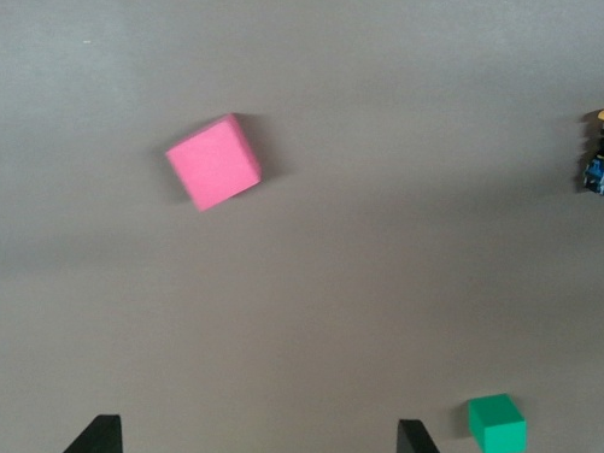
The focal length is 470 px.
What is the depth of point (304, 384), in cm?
56.9
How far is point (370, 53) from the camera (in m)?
0.42
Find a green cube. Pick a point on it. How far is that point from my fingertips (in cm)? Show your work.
Where the fingertips would meet: pixel (260, 444), depth ≈ 16.4 cm
Green cube: pixel (496, 422), depth ≈ 55.0 cm
Forward = object depth - fingertip depth = 55.0 - 16.4 = 38.6 cm
Right of the fingertips ≈ 25.5 cm
Down from the fingertips ≈ 12.1 cm
Total distance = sqrt(forward^2 + right^2 + down^2) = sqrt(38.6^2 + 25.5^2 + 12.1^2) = 47.8 cm
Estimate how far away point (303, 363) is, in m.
0.56
